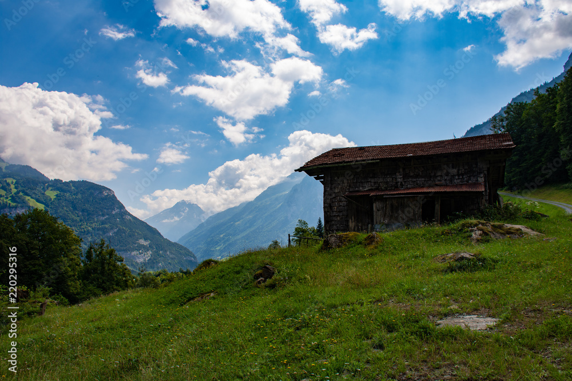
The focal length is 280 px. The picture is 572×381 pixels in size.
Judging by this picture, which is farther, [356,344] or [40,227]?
[40,227]

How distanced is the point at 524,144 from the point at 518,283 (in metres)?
54.7

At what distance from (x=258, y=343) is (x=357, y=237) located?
28.7ft

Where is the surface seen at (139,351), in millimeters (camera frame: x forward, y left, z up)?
(6105, 3220, -3528)

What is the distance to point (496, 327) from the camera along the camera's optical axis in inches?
180

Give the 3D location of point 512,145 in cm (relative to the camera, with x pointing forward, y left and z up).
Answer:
(1628, -1327, 261)

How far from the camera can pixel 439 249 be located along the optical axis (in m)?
10.1

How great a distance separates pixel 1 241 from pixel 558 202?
6043 centimetres

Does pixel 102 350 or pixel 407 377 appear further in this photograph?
pixel 102 350

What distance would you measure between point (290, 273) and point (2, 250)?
92.7 feet

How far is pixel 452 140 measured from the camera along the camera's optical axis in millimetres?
20359

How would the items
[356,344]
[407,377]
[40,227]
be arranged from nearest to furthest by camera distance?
[407,377]
[356,344]
[40,227]

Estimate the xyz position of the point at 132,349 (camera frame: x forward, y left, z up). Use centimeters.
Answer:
(627, 346, -359)

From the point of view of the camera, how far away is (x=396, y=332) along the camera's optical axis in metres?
4.87

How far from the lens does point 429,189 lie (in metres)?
17.3

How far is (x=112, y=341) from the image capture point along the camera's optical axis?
714 centimetres

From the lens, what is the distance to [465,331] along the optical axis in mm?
4477

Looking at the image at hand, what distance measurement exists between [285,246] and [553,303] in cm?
1289

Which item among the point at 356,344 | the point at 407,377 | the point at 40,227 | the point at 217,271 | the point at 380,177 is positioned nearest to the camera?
the point at 407,377

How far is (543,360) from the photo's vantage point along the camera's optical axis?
12.0 feet

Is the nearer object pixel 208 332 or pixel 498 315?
pixel 498 315

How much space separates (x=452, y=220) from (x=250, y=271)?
1319 centimetres

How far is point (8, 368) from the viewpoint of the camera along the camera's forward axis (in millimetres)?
5887
